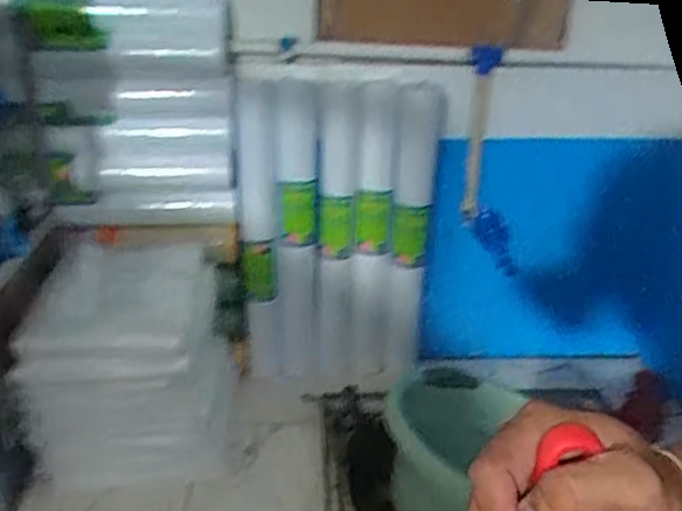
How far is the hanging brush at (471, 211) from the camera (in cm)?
109.9
